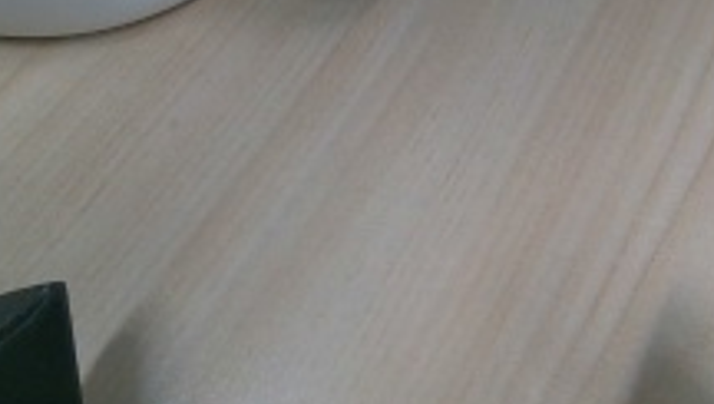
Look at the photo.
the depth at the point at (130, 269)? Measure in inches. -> 4.4 inches
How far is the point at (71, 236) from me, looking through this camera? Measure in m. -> 0.116 metres
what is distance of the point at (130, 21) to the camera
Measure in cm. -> 13.4 centimetres
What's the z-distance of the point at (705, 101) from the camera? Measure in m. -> 0.134 metres
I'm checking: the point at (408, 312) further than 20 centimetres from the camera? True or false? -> false
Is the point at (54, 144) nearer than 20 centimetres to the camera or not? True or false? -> true
